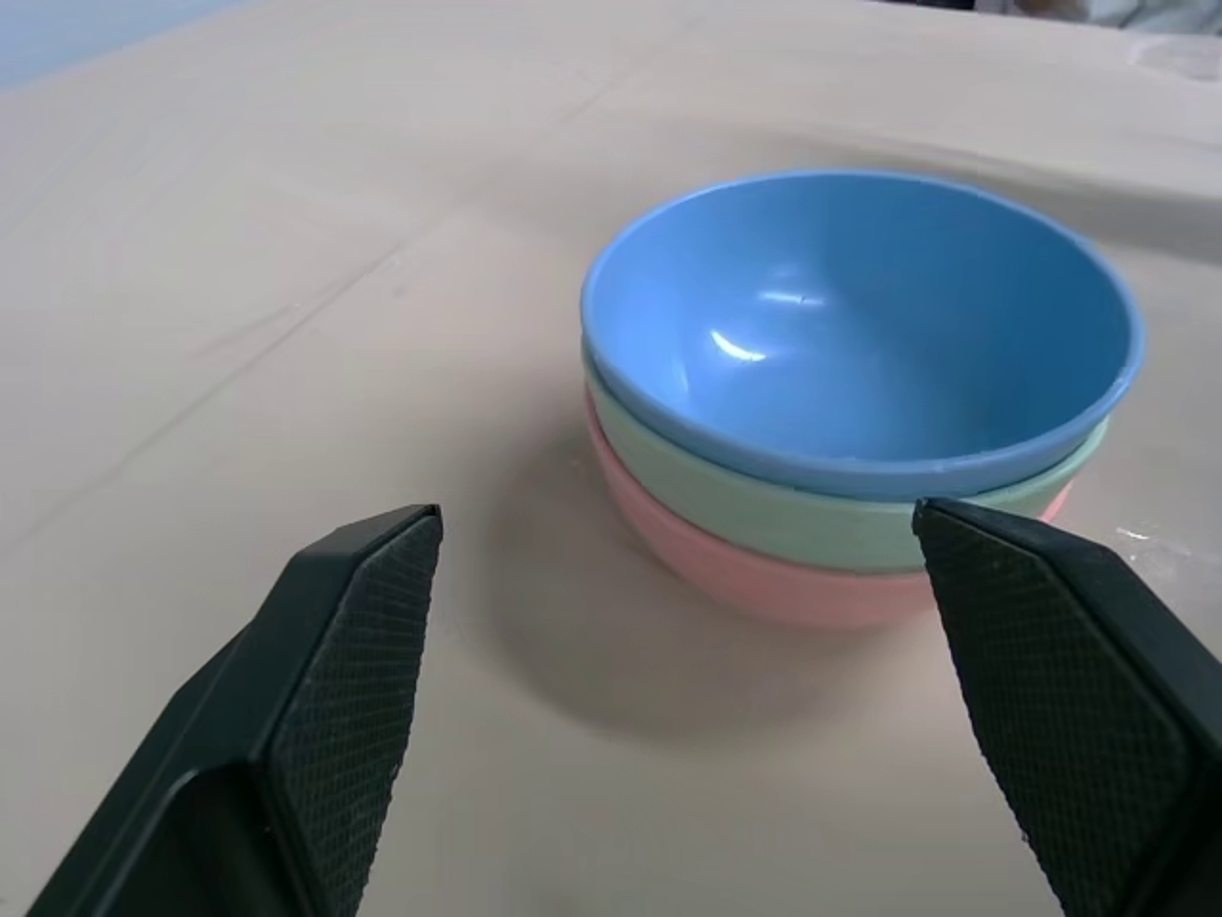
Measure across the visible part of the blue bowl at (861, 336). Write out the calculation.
Actual span: about 13.2 cm
Endpoints: (585, 336), (1142, 336)
Apparent span = 1142 - 585 = 557 px
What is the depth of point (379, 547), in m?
0.08
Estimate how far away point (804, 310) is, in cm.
25.6
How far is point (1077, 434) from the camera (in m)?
0.16
